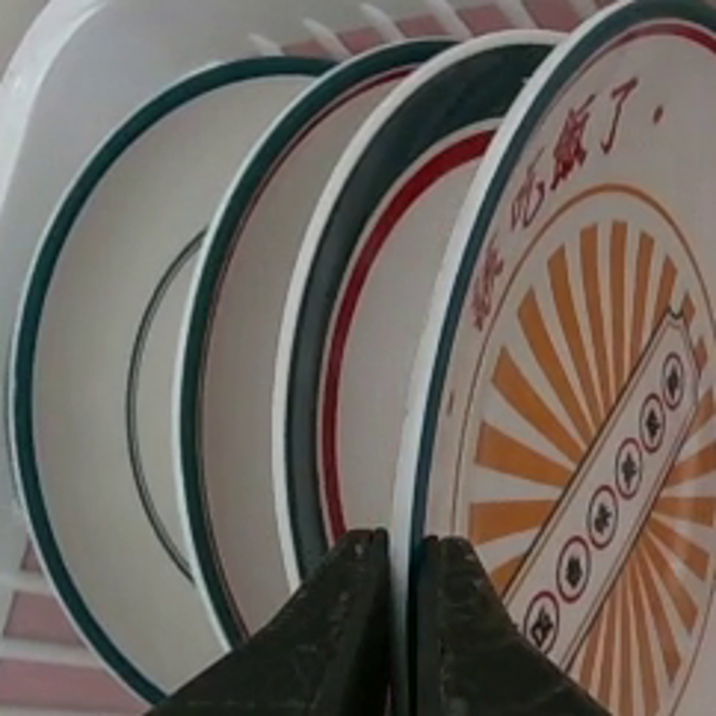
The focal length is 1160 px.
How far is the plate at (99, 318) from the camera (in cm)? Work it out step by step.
Physical size ~ 13.2 cm
Opposite edges: (89, 640), (194, 76)
Apparent size = sqrt((194 - 89)**2 + (640 - 76)**2) = 574 px
Distance from the camera = focal length * physical size / apparent size = 1160 * 13.2 / 574 = 26.7 cm
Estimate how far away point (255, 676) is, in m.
0.095
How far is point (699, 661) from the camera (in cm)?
23.8
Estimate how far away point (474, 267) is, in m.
0.145
